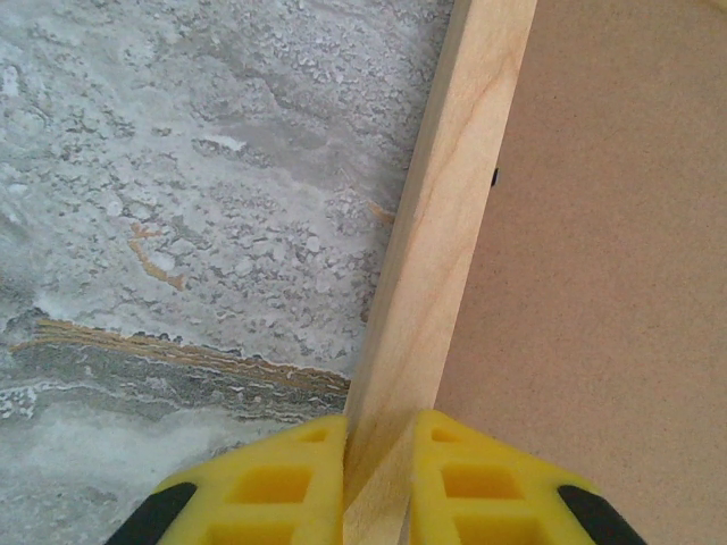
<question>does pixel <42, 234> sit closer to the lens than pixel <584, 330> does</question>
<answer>yes</answer>
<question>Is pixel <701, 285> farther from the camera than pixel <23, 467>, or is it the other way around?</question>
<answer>pixel <701, 285></answer>
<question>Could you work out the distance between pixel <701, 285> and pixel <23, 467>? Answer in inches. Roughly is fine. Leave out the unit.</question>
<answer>7</answer>
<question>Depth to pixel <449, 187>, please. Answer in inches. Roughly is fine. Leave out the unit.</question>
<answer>4</answer>
